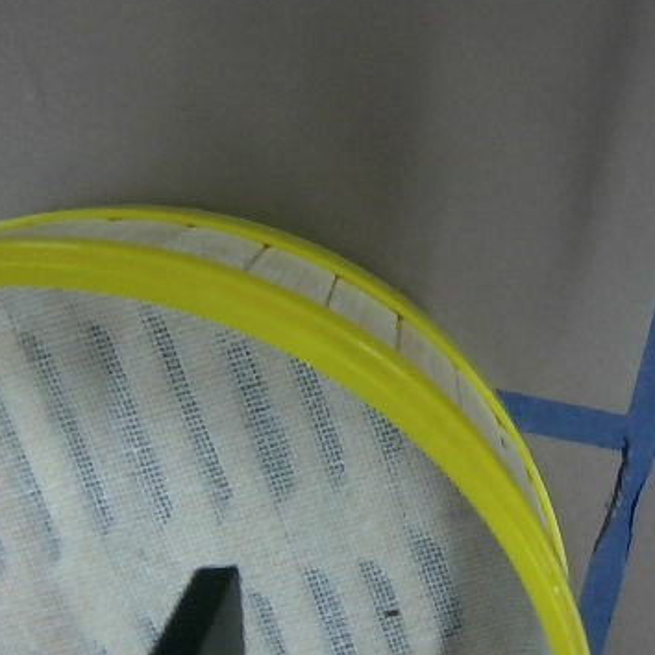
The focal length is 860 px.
How far is the yellow-rimmed steamer basket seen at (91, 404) displaced sideways from the gripper fingers? (Unit: centimetres) A rough figure will do. -> left by 9
How much further along its pointing direction must the tool tip go to reach the level of the yellow-rimmed steamer basket? (Unit: centimetres) A rough figure will do. Number only. -> 4
